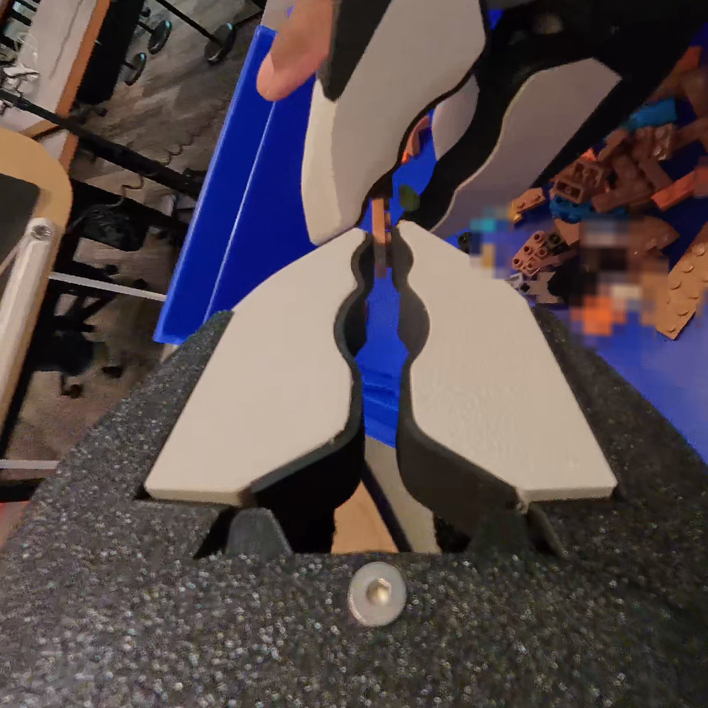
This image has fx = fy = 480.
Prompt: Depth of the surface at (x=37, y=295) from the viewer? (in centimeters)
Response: 37.4

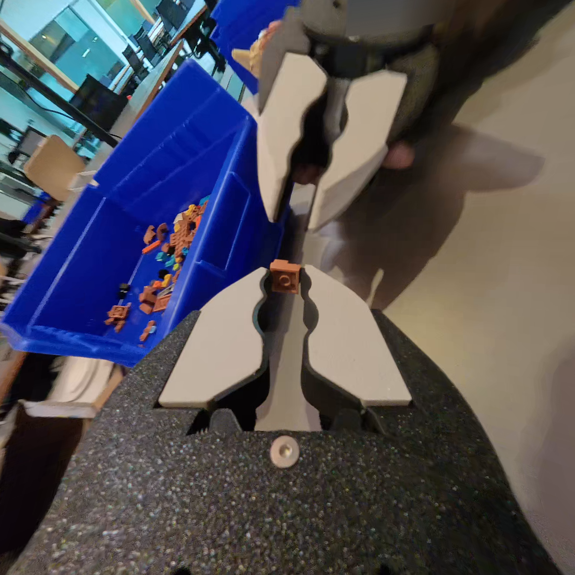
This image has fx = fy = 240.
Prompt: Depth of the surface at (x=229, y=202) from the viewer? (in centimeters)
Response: 17.7

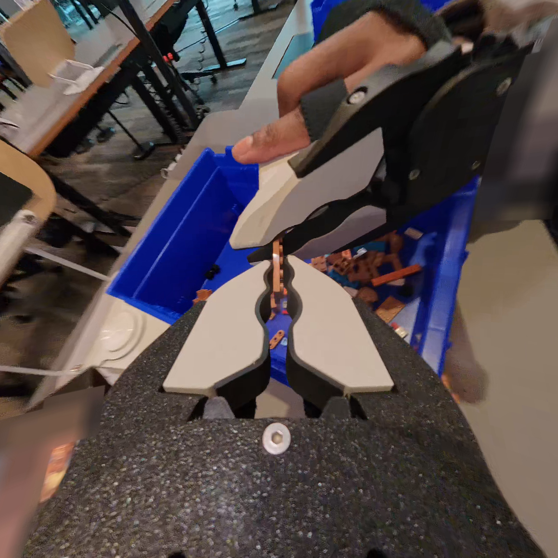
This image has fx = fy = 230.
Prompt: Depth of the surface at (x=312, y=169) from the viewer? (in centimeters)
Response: 10.6

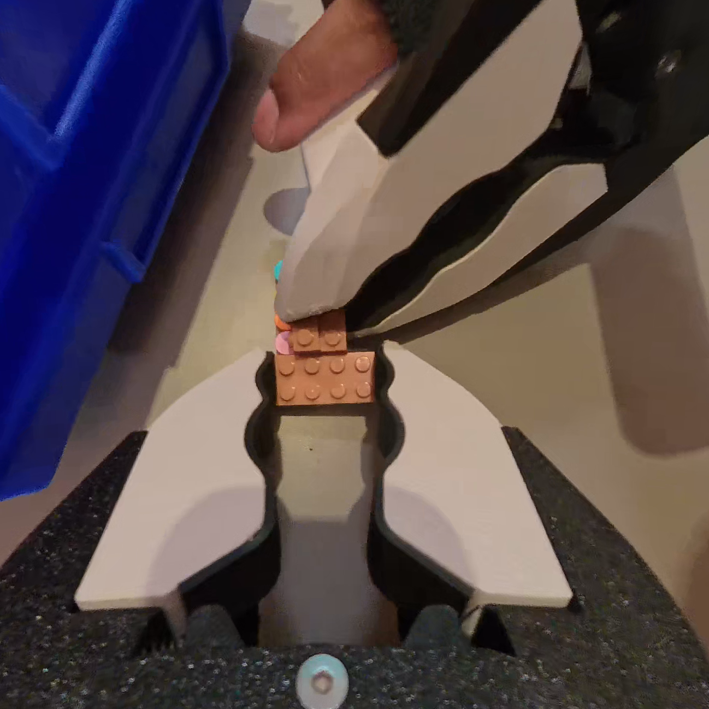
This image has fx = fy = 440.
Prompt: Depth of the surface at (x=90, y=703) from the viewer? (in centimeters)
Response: 4.4

